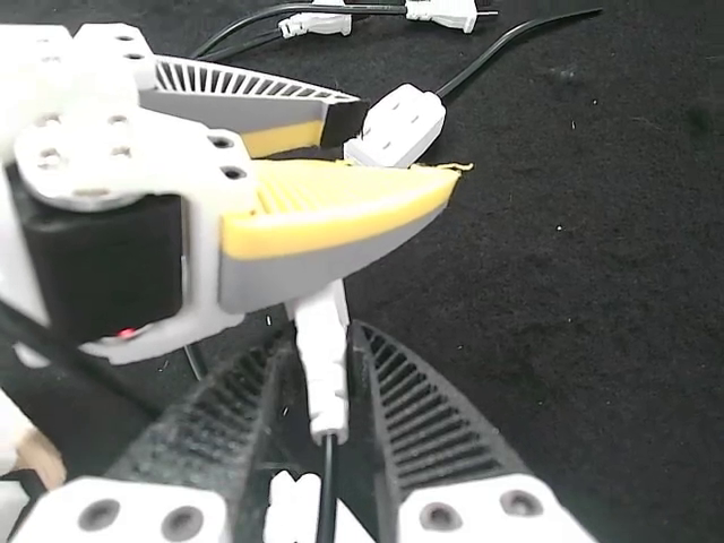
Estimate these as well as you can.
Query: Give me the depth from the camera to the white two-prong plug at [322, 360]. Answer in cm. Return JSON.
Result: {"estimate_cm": 11.4}
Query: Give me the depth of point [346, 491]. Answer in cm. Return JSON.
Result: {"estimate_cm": 19.8}
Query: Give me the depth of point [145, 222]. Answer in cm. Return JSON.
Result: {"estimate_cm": 7.7}
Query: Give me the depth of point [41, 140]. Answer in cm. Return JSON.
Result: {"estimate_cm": 7.4}
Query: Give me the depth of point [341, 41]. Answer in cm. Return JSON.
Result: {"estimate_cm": 28.3}
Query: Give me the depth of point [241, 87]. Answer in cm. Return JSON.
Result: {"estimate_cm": 12.8}
